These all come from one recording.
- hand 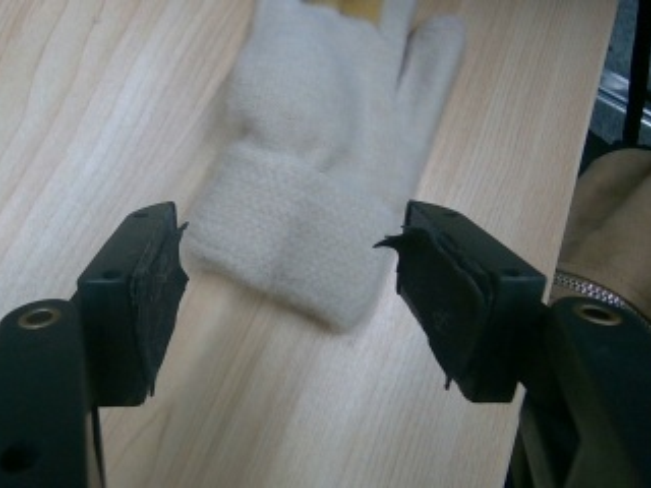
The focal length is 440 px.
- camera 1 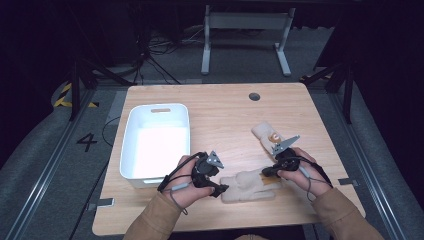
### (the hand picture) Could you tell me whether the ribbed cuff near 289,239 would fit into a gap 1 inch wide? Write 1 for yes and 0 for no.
0

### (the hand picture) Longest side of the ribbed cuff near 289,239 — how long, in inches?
3.0 inches.

